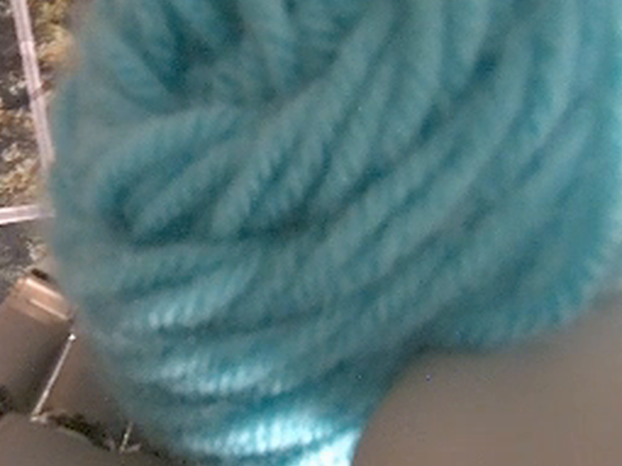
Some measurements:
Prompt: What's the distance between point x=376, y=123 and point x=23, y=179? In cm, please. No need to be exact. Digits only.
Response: 53

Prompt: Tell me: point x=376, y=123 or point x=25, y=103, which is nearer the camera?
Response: point x=376, y=123

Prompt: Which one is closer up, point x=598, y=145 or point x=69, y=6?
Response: point x=598, y=145

